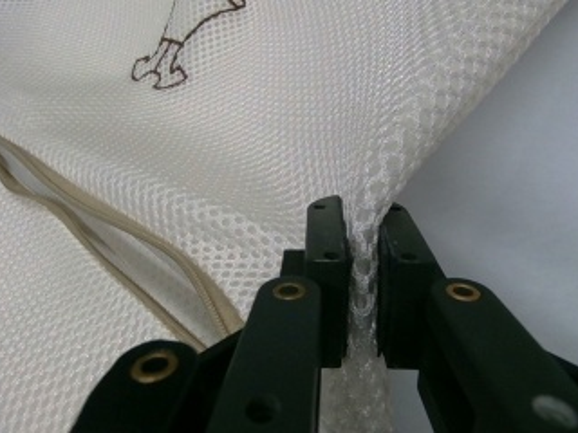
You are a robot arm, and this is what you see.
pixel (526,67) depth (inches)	5.8
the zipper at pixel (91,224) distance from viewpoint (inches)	6.9
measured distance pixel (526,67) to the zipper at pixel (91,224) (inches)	7.5
